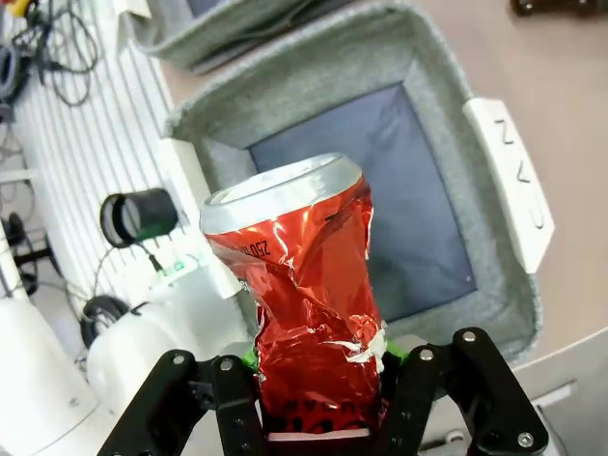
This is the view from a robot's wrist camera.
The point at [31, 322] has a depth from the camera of 8.9 inches.
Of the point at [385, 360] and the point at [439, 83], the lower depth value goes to the point at [385, 360].
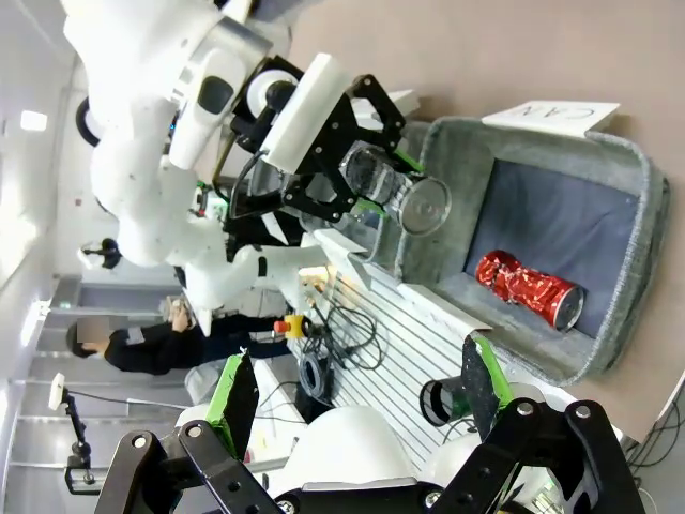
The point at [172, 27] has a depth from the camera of 9.9 inches.
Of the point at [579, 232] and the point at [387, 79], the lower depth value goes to the point at [579, 232].
